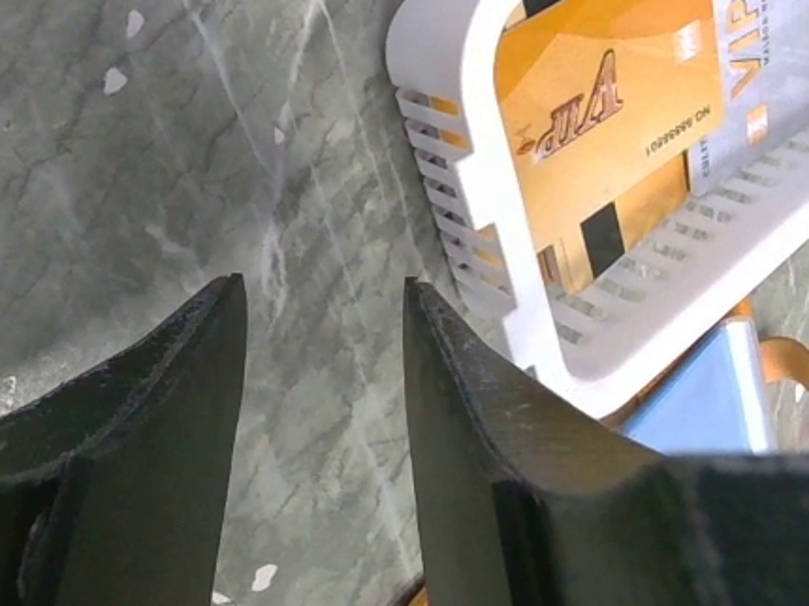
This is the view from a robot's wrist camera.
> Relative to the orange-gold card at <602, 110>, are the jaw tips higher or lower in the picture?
Lower
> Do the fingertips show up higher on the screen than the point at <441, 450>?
Yes
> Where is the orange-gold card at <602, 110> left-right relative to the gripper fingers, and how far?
Right 6.4 cm
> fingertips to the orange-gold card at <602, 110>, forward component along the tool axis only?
5.7 cm
